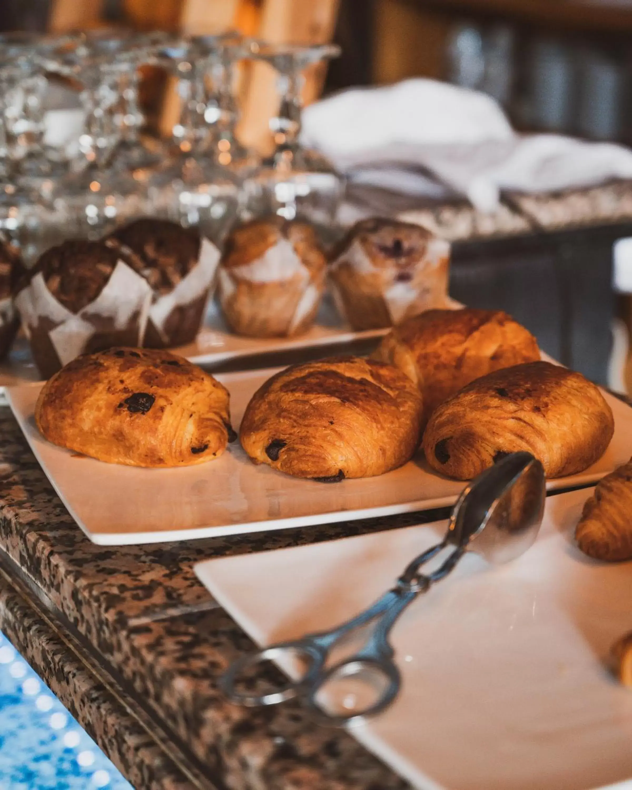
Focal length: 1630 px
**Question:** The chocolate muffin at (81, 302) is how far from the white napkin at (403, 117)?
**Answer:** 78.5 cm

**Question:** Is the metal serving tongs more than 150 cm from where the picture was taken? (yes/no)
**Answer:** no

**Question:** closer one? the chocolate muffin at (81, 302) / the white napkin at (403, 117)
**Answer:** the chocolate muffin

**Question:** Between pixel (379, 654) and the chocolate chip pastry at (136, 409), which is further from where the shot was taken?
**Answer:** the chocolate chip pastry at (136, 409)

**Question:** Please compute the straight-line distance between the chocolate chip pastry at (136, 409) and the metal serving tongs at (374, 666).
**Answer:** 24.2 cm

